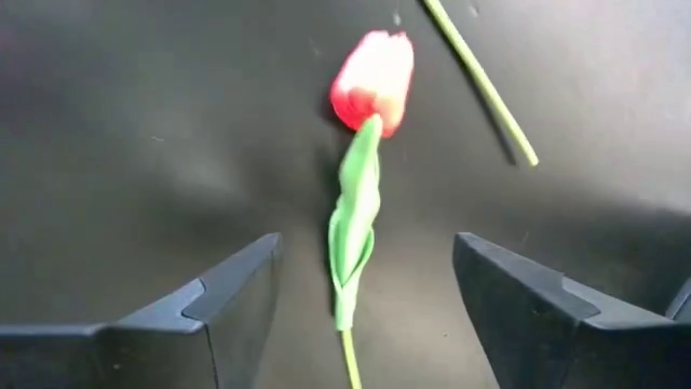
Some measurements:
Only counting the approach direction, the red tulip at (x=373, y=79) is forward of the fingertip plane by 73 millimeters.
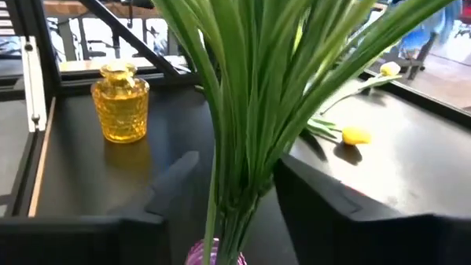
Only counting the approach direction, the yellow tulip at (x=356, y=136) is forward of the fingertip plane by 252 millimeters.
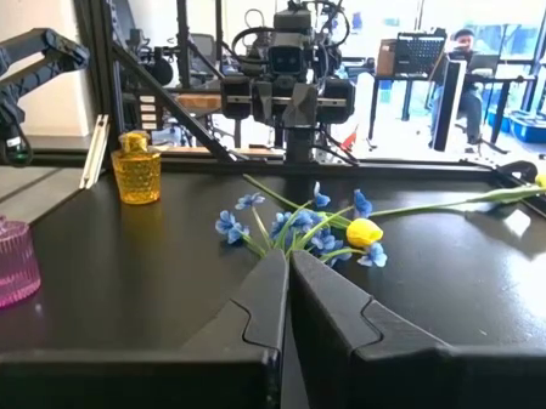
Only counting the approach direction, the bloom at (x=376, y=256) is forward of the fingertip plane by 304 millimeters.
